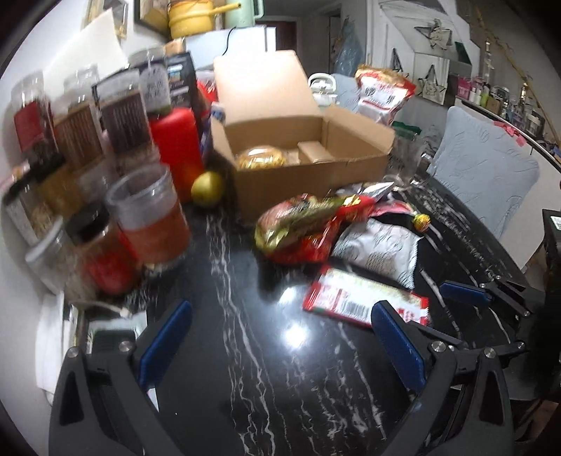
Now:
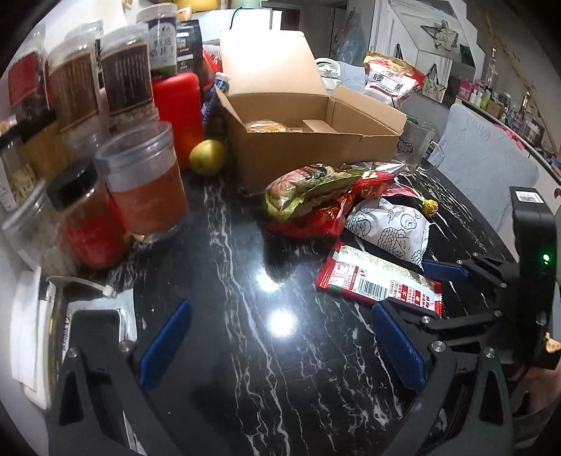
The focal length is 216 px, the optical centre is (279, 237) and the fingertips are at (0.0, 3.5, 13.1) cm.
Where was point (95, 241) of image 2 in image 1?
[111, 271]
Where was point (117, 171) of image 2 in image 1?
[127, 213]
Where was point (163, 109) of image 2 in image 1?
[163, 148]
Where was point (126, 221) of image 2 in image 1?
[137, 253]
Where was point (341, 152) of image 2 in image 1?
[329, 177]
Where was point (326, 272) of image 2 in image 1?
[312, 295]
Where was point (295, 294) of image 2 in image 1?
[283, 315]
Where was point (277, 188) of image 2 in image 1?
[265, 222]
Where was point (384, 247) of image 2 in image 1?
[372, 269]
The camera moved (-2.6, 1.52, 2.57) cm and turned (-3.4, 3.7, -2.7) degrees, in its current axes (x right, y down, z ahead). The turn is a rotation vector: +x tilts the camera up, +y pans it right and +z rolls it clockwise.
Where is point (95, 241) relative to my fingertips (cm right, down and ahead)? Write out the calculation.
Same point in image 1: (111, 271)
Lens distortion: too large to triangulate
Depth by eye ≈ 15.5 cm
Right of the camera ≈ -18.1 cm
Down from the camera ≈ 0.5 cm
From the fingertips = (right, down, depth) − fingertips = (-18.1, 0.5, 15.5) − (0.0, 3.5, 13.1) = (-18.1, -3.0, 2.4) cm
Between the fingers? no
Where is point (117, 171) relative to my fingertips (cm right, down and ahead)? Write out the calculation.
Same point in image 1: (127, 213)
Lens distortion: too large to triangulate
Depth by eye ≈ 14.2 cm
Right of the camera ≈ -14.1 cm
Down from the camera ≈ -5.7 cm
From the fingertips = (right, down, depth) − fingertips = (-14.1, -5.7, 14.2) − (0.0, 3.5, 13.1) = (-14.1, -9.2, 1.1) cm
Between the fingers? no
